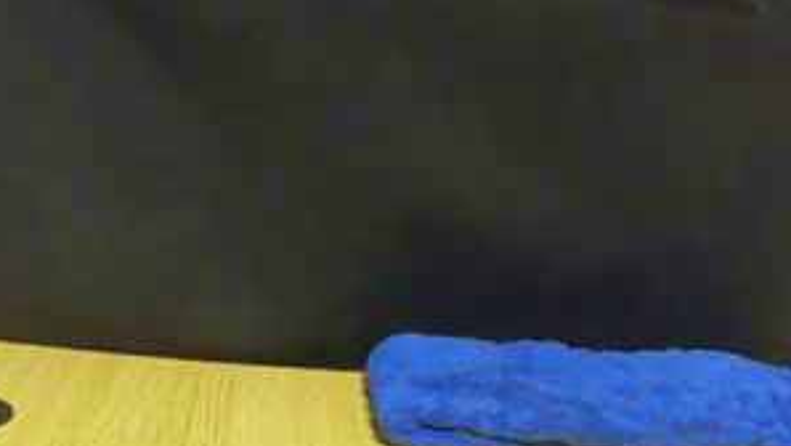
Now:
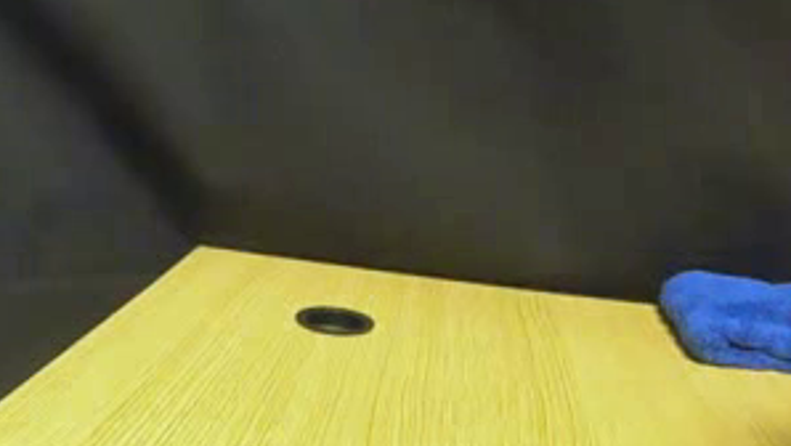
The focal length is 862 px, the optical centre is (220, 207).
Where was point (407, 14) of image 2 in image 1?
[49, 67]
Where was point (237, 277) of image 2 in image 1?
out of view
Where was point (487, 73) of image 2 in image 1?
[138, 127]
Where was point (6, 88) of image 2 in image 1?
out of view
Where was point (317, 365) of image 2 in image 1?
out of view
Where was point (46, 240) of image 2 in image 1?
out of view
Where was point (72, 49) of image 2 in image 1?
out of view
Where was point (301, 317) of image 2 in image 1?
out of view
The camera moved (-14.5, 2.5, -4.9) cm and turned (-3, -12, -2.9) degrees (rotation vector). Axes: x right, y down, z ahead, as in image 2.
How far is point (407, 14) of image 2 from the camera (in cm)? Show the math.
In image 1: (49, 67)
Lens distortion: too large to triangulate
Depth by eye ~ 69.5 cm
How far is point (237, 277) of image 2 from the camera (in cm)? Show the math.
In image 1: out of view, so can't triangulate
Depth by eye ~ 75.0 cm
